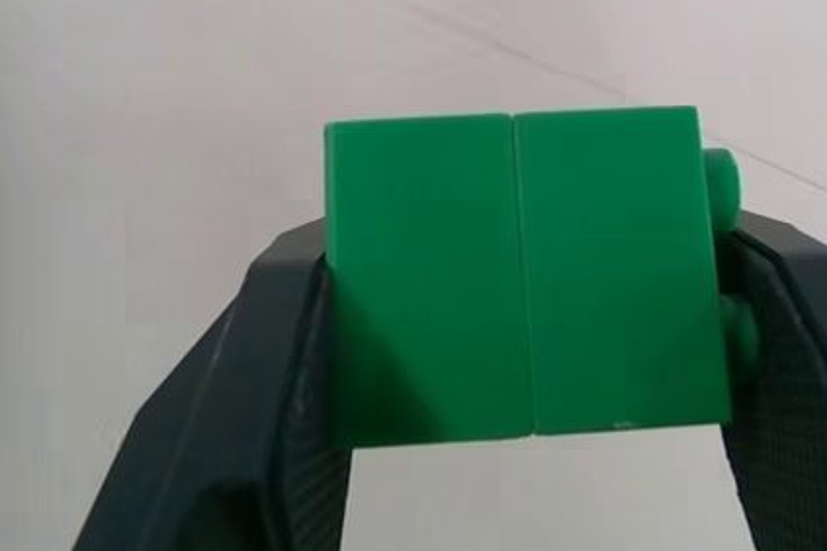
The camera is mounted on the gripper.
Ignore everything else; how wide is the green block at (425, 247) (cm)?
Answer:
1.9
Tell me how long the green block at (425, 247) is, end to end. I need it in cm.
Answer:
3.2
